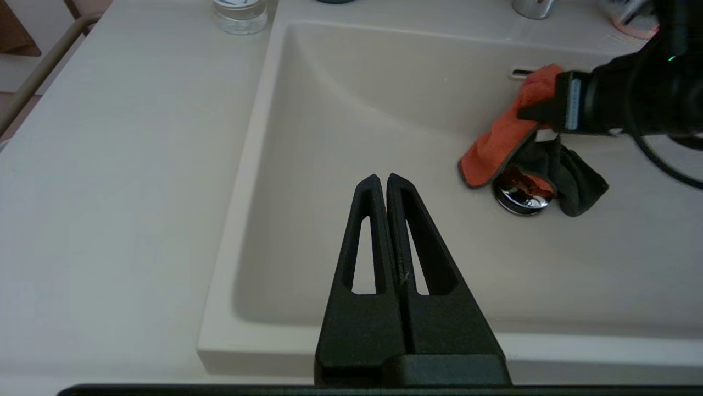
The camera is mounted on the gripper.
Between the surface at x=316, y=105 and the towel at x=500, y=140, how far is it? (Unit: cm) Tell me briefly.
The estimated distance from the surface at x=316, y=105 to the towel at x=500, y=140 is 20.6 cm.
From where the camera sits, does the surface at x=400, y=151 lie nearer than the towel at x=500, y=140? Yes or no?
No
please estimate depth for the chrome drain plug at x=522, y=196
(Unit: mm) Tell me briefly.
The camera sees the chrome drain plug at x=522, y=196 at a depth of 418 mm.
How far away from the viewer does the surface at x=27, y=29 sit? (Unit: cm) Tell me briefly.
From where the picture was taken, the surface at x=27, y=29 is about 52.3 cm away.
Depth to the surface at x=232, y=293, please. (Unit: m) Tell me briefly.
Relative to the camera, the surface at x=232, y=293 sits at a depth of 0.207 m.
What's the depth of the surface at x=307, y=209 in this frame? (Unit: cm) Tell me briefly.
The surface at x=307, y=209 lies at roughly 34.3 cm from the camera.
